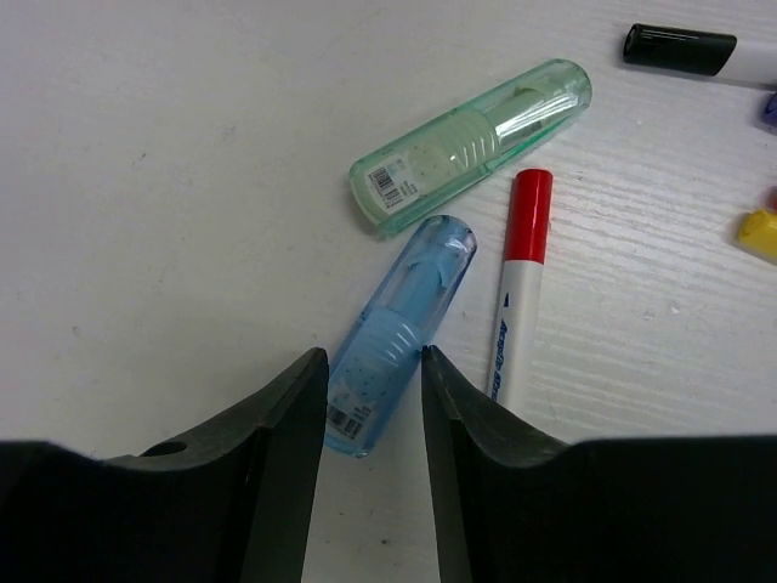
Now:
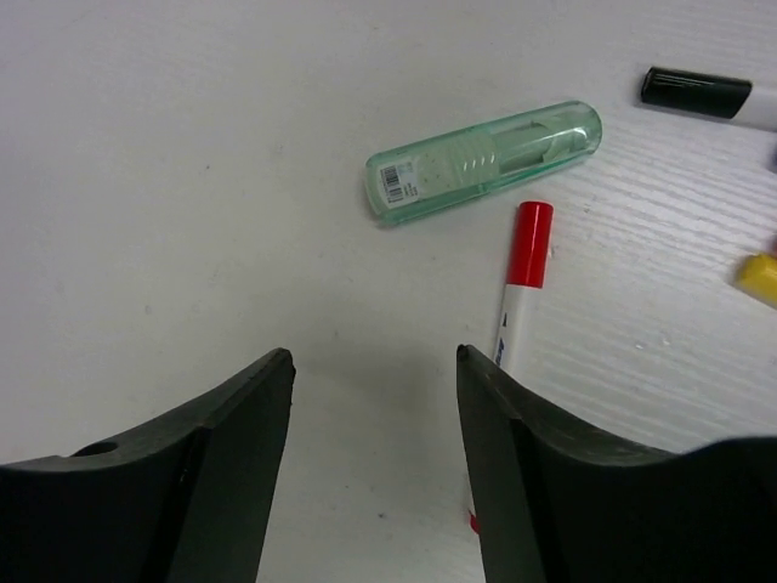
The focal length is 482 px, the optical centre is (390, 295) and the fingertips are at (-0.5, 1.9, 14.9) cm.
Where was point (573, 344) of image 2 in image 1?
[580, 321]
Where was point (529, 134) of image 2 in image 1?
[520, 102]
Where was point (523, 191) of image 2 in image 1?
[516, 162]
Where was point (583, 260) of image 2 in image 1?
[581, 231]
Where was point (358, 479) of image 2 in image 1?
[354, 503]
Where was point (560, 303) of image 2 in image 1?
[562, 277]
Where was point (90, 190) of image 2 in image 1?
out of view
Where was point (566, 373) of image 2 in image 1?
[575, 353]
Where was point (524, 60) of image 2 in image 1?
[503, 23]
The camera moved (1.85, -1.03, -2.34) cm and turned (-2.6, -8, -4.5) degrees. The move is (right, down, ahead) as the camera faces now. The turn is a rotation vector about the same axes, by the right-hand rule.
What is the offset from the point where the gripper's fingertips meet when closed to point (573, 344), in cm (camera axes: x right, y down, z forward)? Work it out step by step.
Match in image 1: (580, 321)
Lens distortion: small
Without the rotation = (580, 321) rotated by (2.6, 8, 4.5) degrees = (660, 319)
Shift in x = 660 - 573 = 87 px
Pixels from centre = 660 - 390 = 270 px
Depth = (focal length × move right - pixels from centre × move ahead) / shift = (482 × 1.85 - 270 × (-2.34)) / 87 = (891.7 - (-631.8)) / 87 = 1523.5 / 87 = 17.5 cm
Right of the camera = (x - centre x) × depth / focal length = (573 - 390) × 17.5 / 482 = 6.6 cm
Down from the camera = (y - centre y) × depth / focal length = (344 - 295) × 17.5 / 482 = 1.8 cm
From the fingertips = (right, down, depth) - fingertips = (6.6, 1.8, 17.5) - (-0.5, 1.9, 14.9) = (7.1, -0.1, 2.6) cm
If I closed now, would that point be between the fingertips? no
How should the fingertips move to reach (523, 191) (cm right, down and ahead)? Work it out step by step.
Match in image 1: (516, 162)
Lens distortion: small
Without the rotation = (516, 162) rotated by (2.6, 8, 4.5) degrees = (605, 145)
Shift in x = 605 - 523 = 82 px
Pixels from centre = 605 - 390 = 215 px
Depth = (focal length × move right - pixels from centre × move ahead) / shift = (482 × 1.85 - 215 × (-2.34)) / 82 = (891.7 - (-503.1)) / 82 = 1394.8 / 82 = 17.0 cm
Right of the camera = (x - centre x) × depth / focal length = (523 - 390) × 17.0 / 482 = 4.7 cm
Down from the camera = (y - centre y) × depth / focal length = (191 - 295) × 17.0 / 482 = -3.7 cm
From the fingertips = (right, down, depth) - fingertips = (4.7, -3.7, 17.0) - (-0.5, 1.9, 14.9) = (5.2, -5.6, 2.1) cm
If I closed now, would that point be between the fingertips? no
